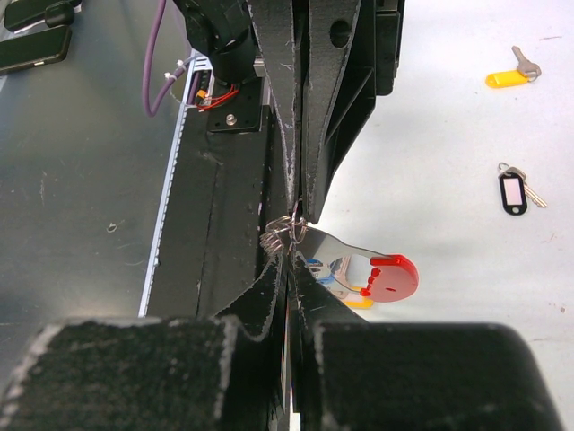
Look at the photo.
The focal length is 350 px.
I want to know how far the surface at [78, 244] is from the camera. (in centimetres) Reply in plain English.
Close to 42.5 cm.
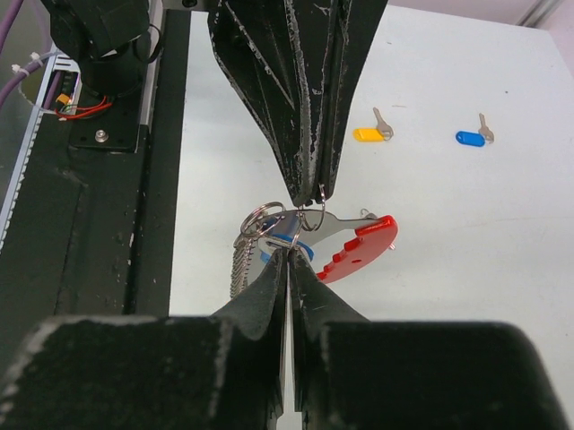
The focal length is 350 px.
I want to know how far the surface at [558, 154] is from the camera. (in centimetres) Reply in plain English.
Close to 55.2 cm.
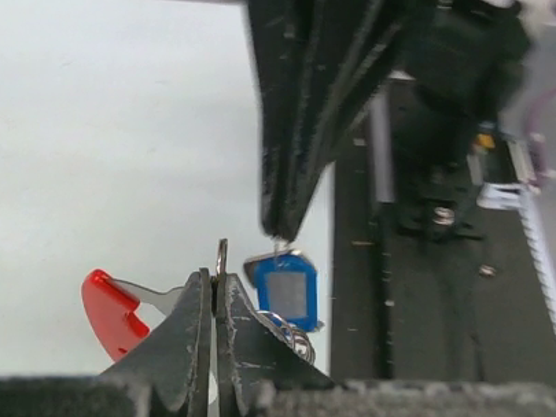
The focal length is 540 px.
I want to know how far the surface at [360, 70] is from the camera. (in centimetres) Reply in plain English.
Close to 16.9 cm.
